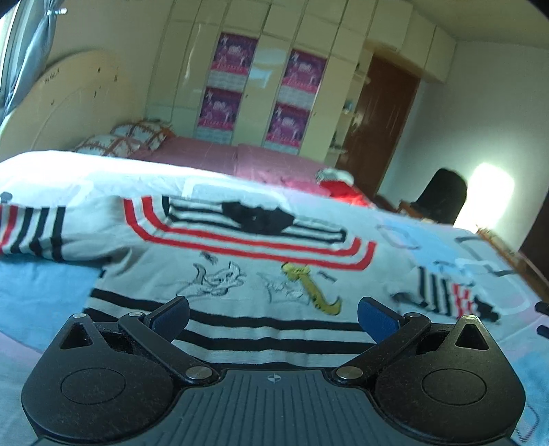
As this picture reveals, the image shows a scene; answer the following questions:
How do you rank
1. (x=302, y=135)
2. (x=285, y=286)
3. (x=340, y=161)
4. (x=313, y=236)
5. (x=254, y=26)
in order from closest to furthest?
(x=285, y=286) < (x=313, y=236) < (x=254, y=26) < (x=302, y=135) < (x=340, y=161)

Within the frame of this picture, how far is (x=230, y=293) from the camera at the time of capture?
1.088 ft

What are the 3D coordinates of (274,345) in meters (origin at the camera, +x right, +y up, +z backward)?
(0.000, -0.120, -0.276)

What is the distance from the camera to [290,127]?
106.73 inches

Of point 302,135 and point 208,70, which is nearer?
point 208,70

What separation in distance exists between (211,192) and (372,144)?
3503mm

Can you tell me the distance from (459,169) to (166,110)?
338.3cm

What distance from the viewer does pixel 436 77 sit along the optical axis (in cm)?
241.2

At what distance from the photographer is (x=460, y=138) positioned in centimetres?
231.8

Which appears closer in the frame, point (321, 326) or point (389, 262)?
point (321, 326)

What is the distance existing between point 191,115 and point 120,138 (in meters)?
1.463

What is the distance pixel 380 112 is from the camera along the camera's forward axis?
123.53 inches

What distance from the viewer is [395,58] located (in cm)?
244.4

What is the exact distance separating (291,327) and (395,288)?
23.4 centimetres

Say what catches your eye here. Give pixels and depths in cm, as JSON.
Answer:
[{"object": "pink cover", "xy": [219, 154], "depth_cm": 189.8}]

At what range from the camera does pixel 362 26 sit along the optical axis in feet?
6.641

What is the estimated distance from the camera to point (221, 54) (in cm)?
212.6

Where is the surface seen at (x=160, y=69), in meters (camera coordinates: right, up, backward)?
(-1.204, 1.799, -2.104)
